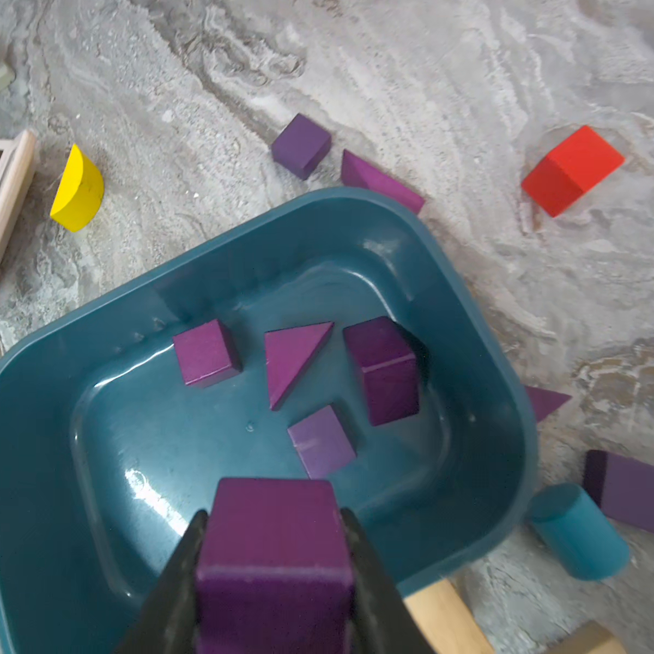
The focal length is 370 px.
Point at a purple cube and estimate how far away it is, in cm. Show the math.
Position in the image: (273, 568)
Edge pixels: (196, 566), (350, 566)
Apparent size = 350 - 196 = 154 px
Actual size ≈ 3.0 cm
Distance = focal length * actual size / apparent size = 370 * 3.0 / 154 = 7.2 cm
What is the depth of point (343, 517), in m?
0.085
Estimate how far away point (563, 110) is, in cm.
24.8
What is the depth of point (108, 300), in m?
0.189
